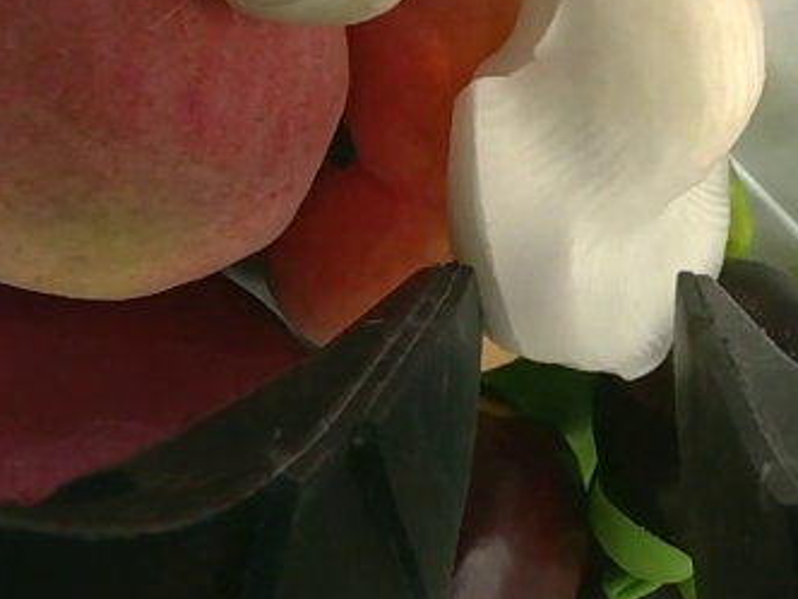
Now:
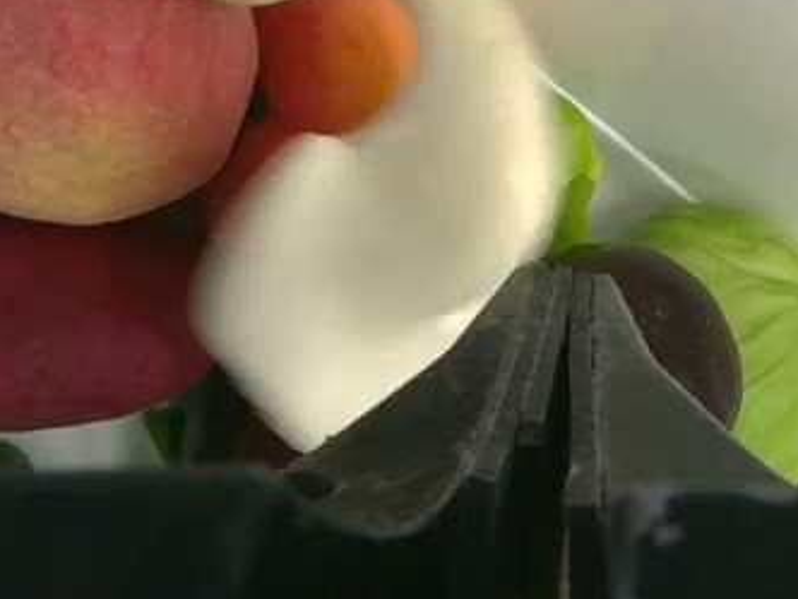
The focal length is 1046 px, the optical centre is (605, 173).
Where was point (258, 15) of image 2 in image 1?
[352, 40]
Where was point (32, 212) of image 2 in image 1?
[28, 287]
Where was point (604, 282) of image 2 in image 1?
on the gripper
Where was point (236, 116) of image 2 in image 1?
[312, 167]
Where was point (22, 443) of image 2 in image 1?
hidden
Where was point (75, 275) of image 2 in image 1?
[81, 365]
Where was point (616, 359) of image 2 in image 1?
on the gripper
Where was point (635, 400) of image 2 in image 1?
on the gripper
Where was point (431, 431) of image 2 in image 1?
on the gripper
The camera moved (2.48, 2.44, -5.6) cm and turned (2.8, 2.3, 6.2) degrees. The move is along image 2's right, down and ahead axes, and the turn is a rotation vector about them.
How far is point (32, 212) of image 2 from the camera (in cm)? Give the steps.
Match in image 1: (28, 287)
Lens distortion: small
Corrected for the turn = (28, 287) rotated by (-2.8, -2.3, -6.2) degrees = (-14, 408)
Parallax in y = 408 - 212 = 196 px
Pixels from centre = 408 - 173 = 235 px
Depth = (focal length * move down - pixels from centre * move ahead) / parallax = (1046 * 2.44 - 235 * (-5.6)) / 196 = (2552.24 - (-1316)) / 196 = 3868.24 / 196 = 19.7 cm
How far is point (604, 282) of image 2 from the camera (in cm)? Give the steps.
Match in image 1: it moves with the camera, so can't triangulate
Depth ~ 13.4 cm
